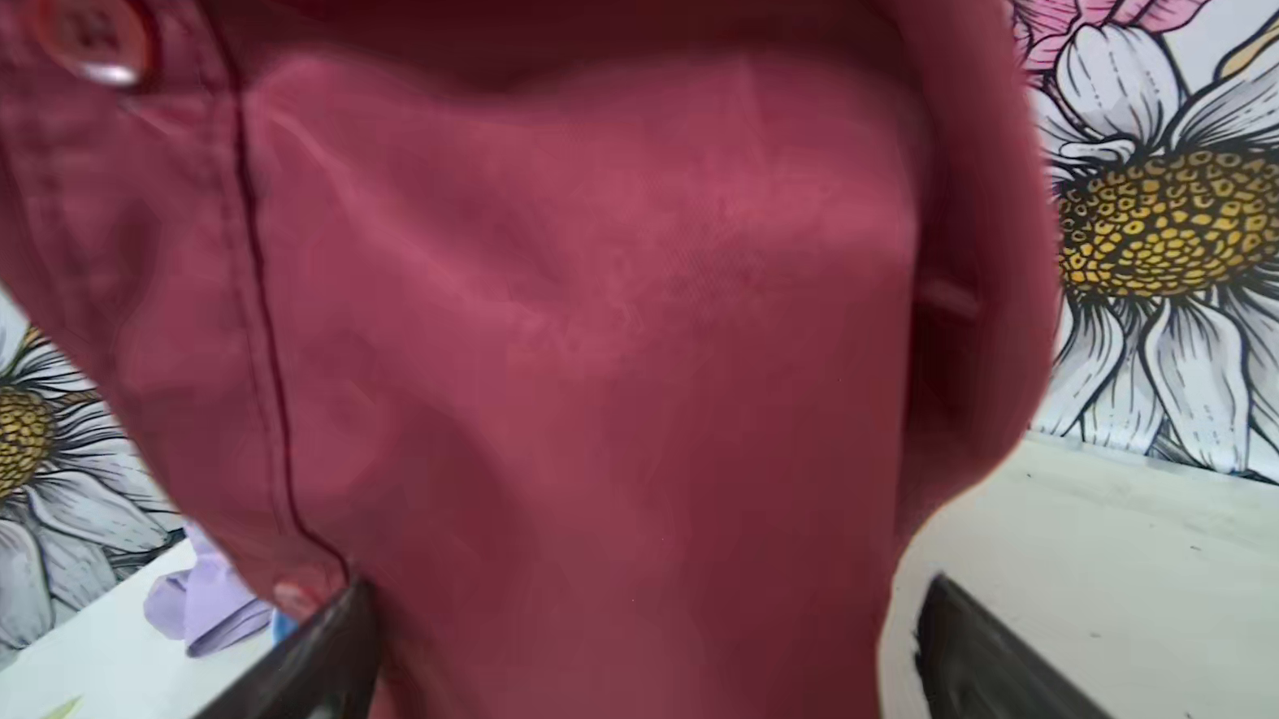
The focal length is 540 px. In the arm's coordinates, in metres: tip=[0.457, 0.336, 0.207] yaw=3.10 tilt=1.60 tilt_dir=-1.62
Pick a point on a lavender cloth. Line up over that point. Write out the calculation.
Lavender cloth: at (199, 605)
Where the gripper would land: (640, 610)
Offset right in the picture: about -0.338 m
Offset up in the picture: about 0.186 m
Picture right, in the arm's axes = (cos(yaw), sin(yaw)) = (cos(3.10), sin(3.10)) = (-0.999, 0.042)
Picture up, in the arm's axes = (-sin(yaw), cos(yaw)) = (-0.042, -0.999)
Move = offset right * picture right + offset up * picture up = -0.338 * (-0.999, 0.042) + 0.186 * (-0.042, -0.999) = (0.330, -0.200) m
Target = tip + move = (0.457, 0.336) + (0.330, -0.200) = (0.787, 0.136) m
Distance to move = sqrt(0.330^2 + (-0.200)^2) = 0.386 m
Already lined up (within 0.02 m)? 0.386 >= 0.02, so no
